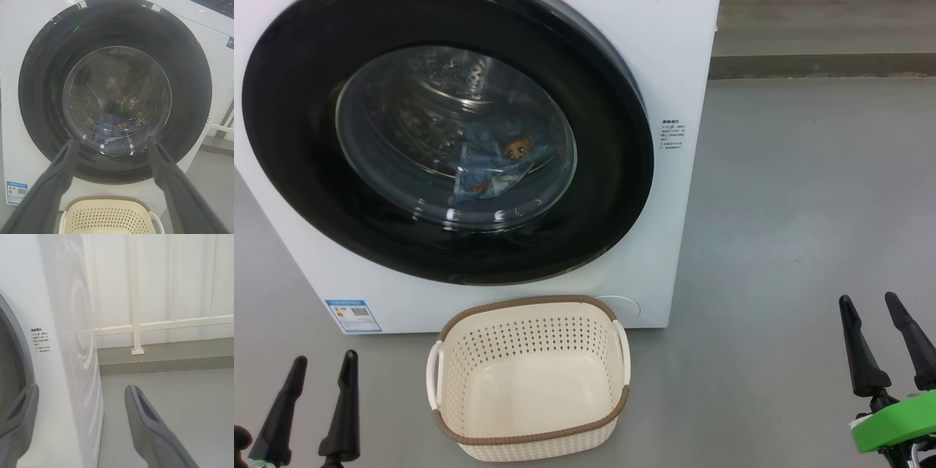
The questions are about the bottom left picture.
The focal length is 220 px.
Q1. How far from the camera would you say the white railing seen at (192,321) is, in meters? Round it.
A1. Estimated at 1.30 meters.

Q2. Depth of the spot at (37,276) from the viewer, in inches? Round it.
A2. Roughly 13 inches from the viewpoint.

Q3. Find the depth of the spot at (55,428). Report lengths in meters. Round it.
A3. It's 0.45 meters away.

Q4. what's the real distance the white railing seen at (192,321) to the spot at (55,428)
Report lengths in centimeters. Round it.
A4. ~106 centimeters

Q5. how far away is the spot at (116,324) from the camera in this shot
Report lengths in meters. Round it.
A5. Close to 1.35 meters.

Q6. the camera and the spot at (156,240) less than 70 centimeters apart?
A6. no

